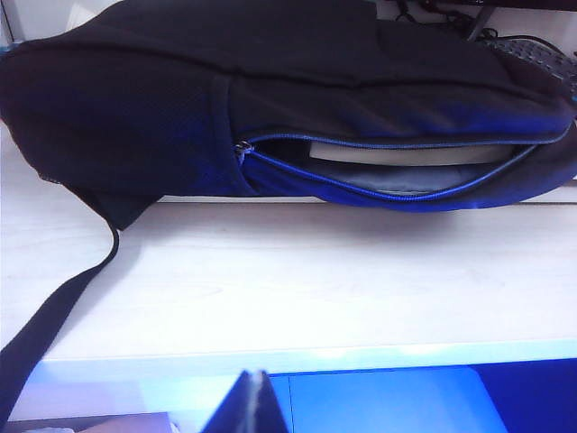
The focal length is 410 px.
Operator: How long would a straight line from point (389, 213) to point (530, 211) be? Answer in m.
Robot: 0.149 m
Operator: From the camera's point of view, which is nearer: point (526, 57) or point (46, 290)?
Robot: Point (46, 290)
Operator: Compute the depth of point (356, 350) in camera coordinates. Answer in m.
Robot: 0.274 m
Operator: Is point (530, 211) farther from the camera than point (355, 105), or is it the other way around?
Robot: Point (530, 211)
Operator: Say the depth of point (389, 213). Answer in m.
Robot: 0.394 m
